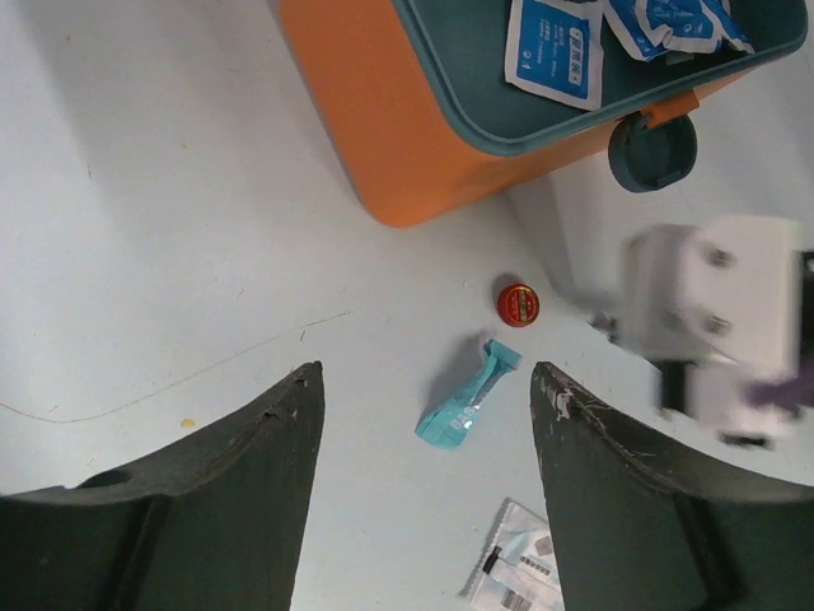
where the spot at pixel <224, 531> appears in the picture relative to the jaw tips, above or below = below
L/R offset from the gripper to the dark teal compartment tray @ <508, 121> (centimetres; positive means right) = 3
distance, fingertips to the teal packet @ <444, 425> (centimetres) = 16
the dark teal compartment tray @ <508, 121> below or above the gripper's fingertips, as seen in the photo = above
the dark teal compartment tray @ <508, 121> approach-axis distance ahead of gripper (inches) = 5
